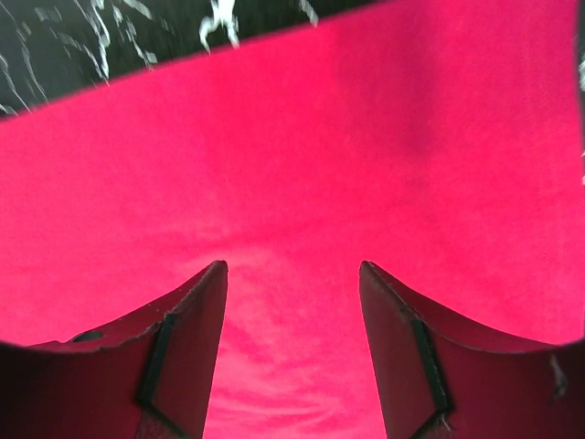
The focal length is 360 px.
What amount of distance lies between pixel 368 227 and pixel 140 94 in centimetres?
15.4

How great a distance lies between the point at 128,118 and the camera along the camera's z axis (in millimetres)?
211

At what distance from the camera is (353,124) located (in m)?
0.20

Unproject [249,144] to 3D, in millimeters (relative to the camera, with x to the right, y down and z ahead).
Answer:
(-27, -45, 207)

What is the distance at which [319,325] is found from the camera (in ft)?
0.82

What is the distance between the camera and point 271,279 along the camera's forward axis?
0.24 metres

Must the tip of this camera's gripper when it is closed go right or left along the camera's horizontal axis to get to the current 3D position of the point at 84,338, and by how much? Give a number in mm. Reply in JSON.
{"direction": "left", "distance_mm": 42}

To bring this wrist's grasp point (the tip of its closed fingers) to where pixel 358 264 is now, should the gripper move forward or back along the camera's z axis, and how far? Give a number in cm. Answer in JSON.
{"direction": "forward", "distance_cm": 7.8}

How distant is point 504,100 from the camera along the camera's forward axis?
18.1 cm

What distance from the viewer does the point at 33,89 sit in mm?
212

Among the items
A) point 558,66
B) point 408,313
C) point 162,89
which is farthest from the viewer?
point 162,89

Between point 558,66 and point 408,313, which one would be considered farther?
point 558,66

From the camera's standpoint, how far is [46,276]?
0.869 ft

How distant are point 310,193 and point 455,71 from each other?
0.10 meters

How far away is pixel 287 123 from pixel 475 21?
0.343ft

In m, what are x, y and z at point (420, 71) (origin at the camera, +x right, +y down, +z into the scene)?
(0.063, -0.077, 0.181)

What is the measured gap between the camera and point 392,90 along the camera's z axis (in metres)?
0.19

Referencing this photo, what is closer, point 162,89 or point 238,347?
point 162,89

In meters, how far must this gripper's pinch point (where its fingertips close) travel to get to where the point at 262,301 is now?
0.11

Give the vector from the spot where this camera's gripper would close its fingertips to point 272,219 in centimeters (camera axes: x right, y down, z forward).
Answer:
(-1.3, -2.2, 7.4)

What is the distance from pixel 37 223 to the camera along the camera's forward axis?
24.8 centimetres

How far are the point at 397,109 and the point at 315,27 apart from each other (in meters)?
0.06

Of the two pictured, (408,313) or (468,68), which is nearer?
(408,313)

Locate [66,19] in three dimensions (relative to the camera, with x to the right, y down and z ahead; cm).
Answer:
(-12.7, -11.2, 19.5)

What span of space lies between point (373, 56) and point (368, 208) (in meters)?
0.08

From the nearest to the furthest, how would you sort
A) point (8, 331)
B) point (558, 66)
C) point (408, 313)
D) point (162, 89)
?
point (408, 313), point (558, 66), point (162, 89), point (8, 331)

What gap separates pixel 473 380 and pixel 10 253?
0.32m
